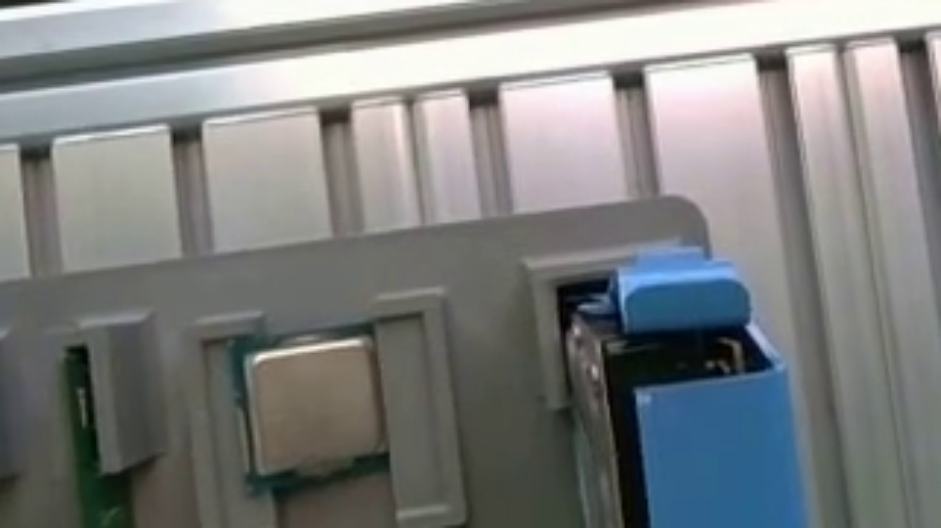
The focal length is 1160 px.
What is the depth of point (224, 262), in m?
0.297
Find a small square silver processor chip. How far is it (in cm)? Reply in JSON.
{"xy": [315, 406], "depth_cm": 28.6}
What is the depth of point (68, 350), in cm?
27.1
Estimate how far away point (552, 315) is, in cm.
29.3
